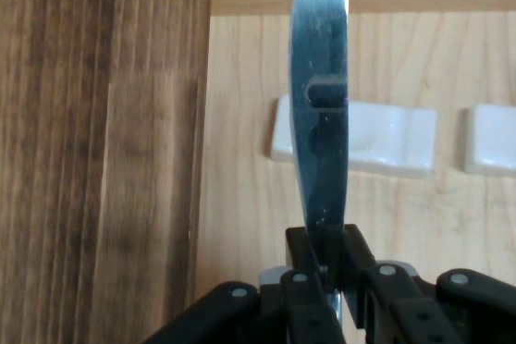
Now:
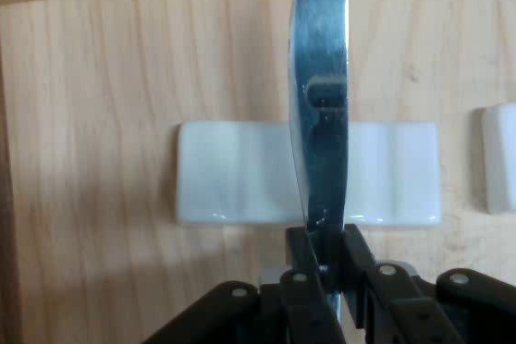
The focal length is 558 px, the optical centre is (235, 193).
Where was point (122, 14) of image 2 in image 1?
[251, 30]
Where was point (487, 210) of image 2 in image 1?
[463, 169]
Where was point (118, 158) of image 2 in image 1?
[238, 115]
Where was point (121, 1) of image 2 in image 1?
[252, 22]
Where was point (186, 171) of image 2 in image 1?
[280, 125]
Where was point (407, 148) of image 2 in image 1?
[416, 124]
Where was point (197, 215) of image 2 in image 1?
[283, 151]
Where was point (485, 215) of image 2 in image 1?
[462, 173]
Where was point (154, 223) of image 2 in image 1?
[255, 156]
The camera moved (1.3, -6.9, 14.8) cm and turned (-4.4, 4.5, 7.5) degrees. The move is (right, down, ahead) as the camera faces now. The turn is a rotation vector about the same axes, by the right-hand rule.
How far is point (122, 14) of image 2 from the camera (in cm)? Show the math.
Same point in image 1: (251, 30)
Lens distortion: small
Corrected for the turn = (251, 30) rotated by (4.4, -4.5, -7.5) degrees = (182, -16)
Parallax in x = 182 - 122 = 60 px
Pixels from centre = 182 - 235 = -53 px
Depth = (focal length * move right - pixels from centre * move ahead) / parallax = (558 * 1.3 - (-53) * 14.8) / 60 = (725.4 - (-784.4)) / 60 = 1509.8 / 60 = 25.2 cm
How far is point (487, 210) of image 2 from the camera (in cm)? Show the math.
Same point in image 1: (463, 169)
Lens distortion: small
Corrected for the turn = (463, 169) rotated by (4.4, -4.5, -7.5) degrees = (407, 101)
Parallax in y = 101 - 210 = -109 px
Pixels from centre = 101 - 193 = -92 px
Depth = (focal length * move down - pixels from centre * move ahead) / parallax = (558 * (-6.9) - (-92) * 14.8) / (-109) = (-3850.2 - (-1361.6)) / (-109) = -2488.6 / (-109) = 22.8 cm
